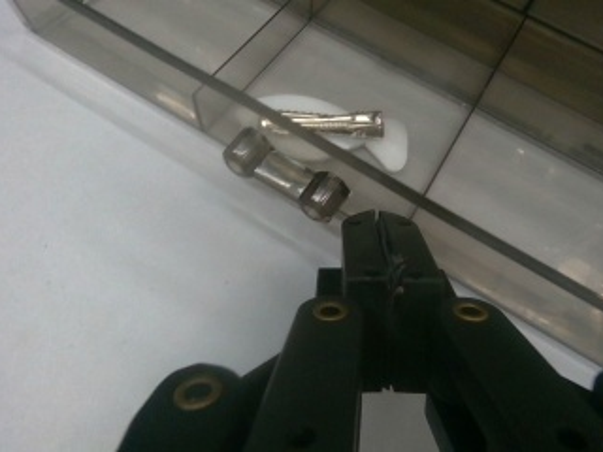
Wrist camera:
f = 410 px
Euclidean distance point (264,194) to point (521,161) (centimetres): 9.1
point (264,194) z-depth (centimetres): 12.9
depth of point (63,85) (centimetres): 14.3
